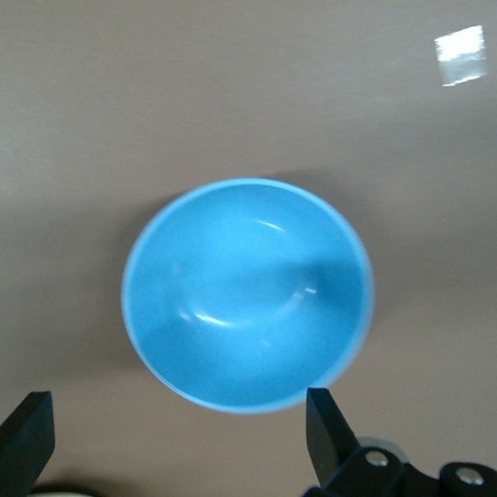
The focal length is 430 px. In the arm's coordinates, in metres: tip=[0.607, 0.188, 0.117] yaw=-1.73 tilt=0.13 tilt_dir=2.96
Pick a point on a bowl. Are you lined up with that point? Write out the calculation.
Bowl: at (247, 278)
Where the gripper would land: (193, 296)
Offset right in the picture: about 0.036 m
Offset up in the picture: about 0.010 m
Picture right, in the arm's axes = (cos(yaw), sin(yaw)) = (cos(-1.73), sin(-1.73)) = (-0.159, -0.987)
Picture up, in the arm's axes = (-sin(yaw), cos(yaw)) = (0.987, -0.159)
Move = offset right * picture right + offset up * picture up = 0.036 * (-0.159, -0.987) + 0.010 * (0.987, -0.159) = (0.004, -0.037) m
New position = tip + move = (0.607, 0.188) + (0.004, -0.037) = (0.611, 0.151) m
Distance to move = sqrt(0.004^2 + (-0.037)^2) = 0.037 m
Lined up (within 0.02 m)? 0.037 >= 0.02, so no
